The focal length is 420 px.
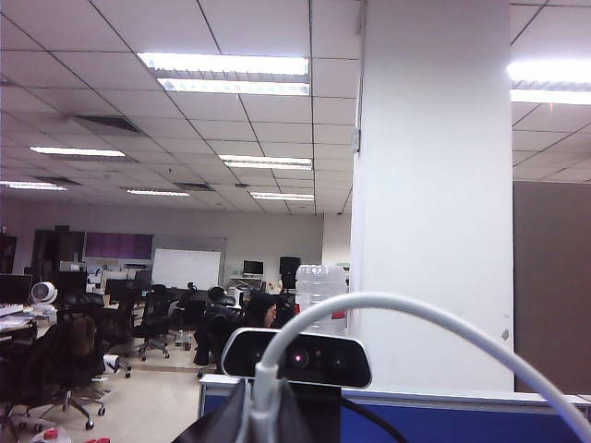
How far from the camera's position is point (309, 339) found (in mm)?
216

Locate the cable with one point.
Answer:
[416,309]

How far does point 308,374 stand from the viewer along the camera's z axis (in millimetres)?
205
